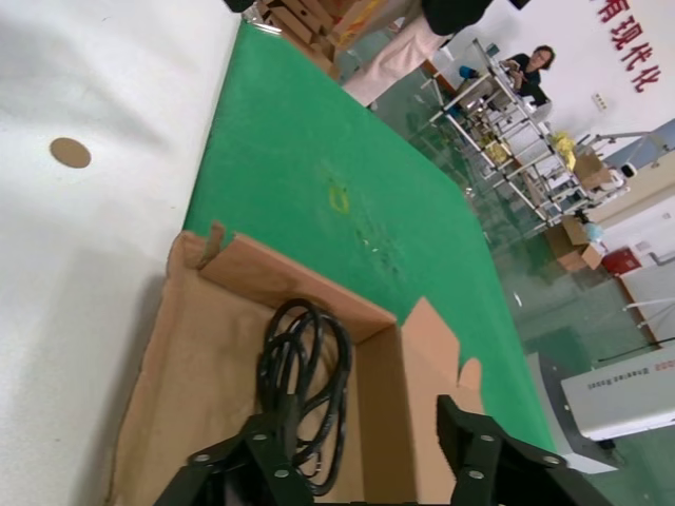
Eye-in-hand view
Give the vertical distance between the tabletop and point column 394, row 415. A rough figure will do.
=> Point column 394, row 415 is 4 cm above the tabletop.
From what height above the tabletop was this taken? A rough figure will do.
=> The camera is 26 cm above the tabletop.
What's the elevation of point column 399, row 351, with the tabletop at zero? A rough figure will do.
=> Relative to the tabletop, the height of point column 399, row 351 is 5 cm.
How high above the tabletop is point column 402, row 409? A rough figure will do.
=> Measured up from the tabletop, point column 402, row 409 is at 5 cm.
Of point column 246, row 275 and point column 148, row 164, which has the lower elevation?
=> Of point column 246, row 275 and point column 148, row 164, point column 148, row 164 is lower.
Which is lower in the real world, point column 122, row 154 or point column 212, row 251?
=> Of point column 122, row 154 and point column 212, row 251, point column 122, row 154 is lower.
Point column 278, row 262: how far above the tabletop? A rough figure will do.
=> Point column 278, row 262 is 6 cm above the tabletop.
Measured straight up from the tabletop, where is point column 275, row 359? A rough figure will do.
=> Measured up from the tabletop, point column 275, row 359 is at 2 cm.
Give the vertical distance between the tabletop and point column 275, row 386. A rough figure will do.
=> Relative to the tabletop, the height of point column 275, row 386 is 2 cm.
